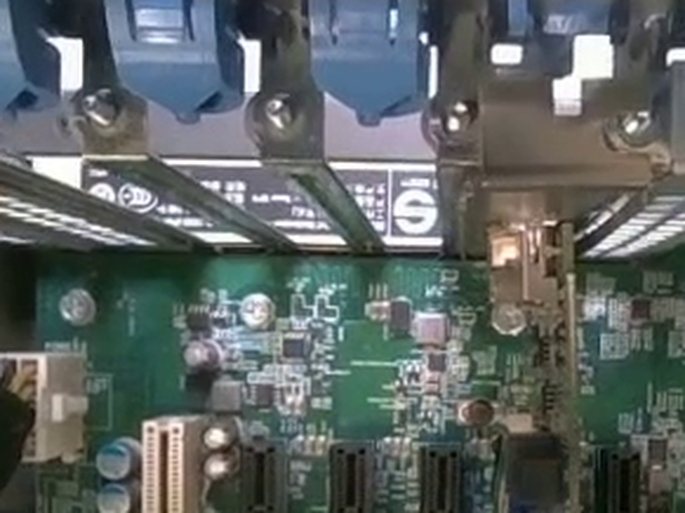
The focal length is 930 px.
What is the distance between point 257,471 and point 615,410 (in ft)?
0.276

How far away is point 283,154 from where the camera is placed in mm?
112

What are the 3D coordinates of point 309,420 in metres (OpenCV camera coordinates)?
(-0.008, 0.038, 0.216)

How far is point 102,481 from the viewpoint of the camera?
0.218 meters

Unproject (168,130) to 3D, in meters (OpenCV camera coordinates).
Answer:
(-0.020, -0.014, 0.113)

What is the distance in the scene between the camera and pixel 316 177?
12.3 centimetres

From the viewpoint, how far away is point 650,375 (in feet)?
0.681

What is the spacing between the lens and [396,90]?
100 mm

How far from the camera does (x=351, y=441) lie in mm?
213

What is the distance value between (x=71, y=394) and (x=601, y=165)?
0.145m

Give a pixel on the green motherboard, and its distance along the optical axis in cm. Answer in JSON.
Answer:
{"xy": [391, 377], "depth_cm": 21.4}

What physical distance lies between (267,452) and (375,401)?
2.8 cm

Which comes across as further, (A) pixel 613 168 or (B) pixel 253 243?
(B) pixel 253 243

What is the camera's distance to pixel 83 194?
0.477 feet

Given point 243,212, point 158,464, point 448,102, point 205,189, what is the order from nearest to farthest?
1. point 448,102
2. point 205,189
3. point 243,212
4. point 158,464

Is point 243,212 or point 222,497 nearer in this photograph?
point 243,212

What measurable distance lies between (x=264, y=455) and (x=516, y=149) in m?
0.125

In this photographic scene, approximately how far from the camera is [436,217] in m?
0.160
